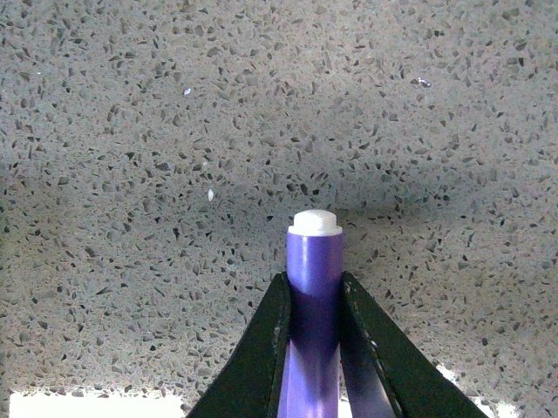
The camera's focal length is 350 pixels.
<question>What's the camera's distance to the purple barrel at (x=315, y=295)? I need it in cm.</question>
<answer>Approx. 8.7 cm.</answer>
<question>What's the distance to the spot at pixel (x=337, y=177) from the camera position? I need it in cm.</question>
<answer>Approx. 10.3 cm.</answer>
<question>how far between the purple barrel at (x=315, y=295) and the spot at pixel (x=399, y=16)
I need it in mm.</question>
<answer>Approx. 83 mm.</answer>
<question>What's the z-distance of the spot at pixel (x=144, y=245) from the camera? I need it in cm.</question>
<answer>Approx. 10.5 cm.</answer>
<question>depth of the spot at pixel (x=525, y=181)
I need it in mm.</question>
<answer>Approx. 104 mm.</answer>
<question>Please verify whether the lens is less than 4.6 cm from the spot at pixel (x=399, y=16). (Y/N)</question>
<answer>N.</answer>
